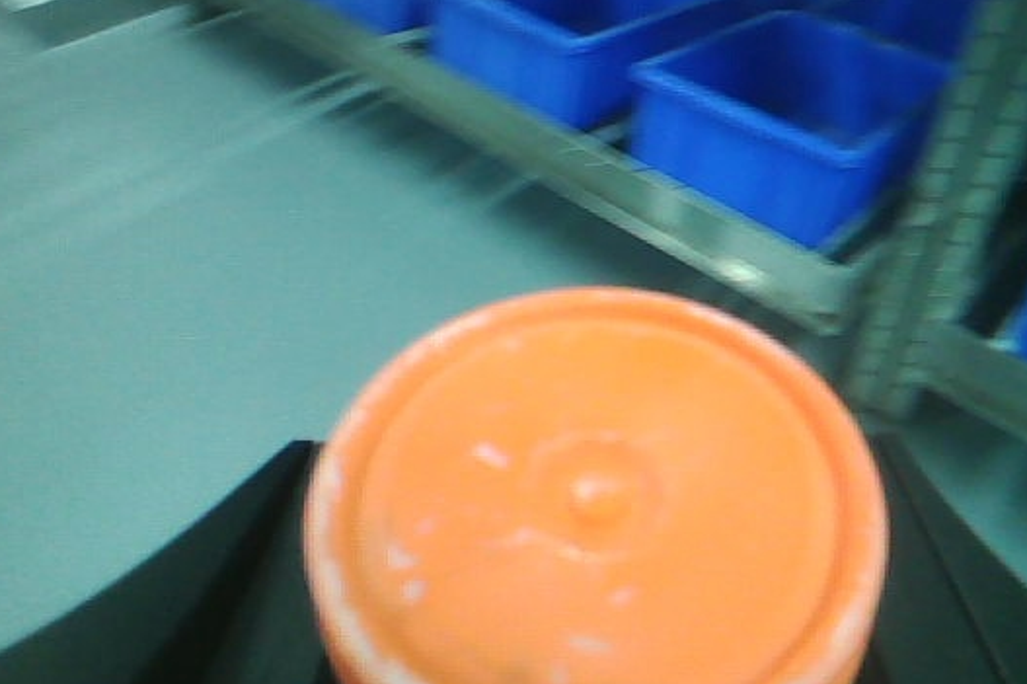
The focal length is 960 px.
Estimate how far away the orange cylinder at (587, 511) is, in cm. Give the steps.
Actual size ≈ 5.4 cm
Opposite edges: (304, 511), (885, 511)
Size in pixels = 885 - 304 = 581 px
Depth = focal length · actual size / size in pixels = 960 · 5.4 / 581 = 8.9 cm
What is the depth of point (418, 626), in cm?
8.2
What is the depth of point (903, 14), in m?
1.588
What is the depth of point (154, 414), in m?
1.475
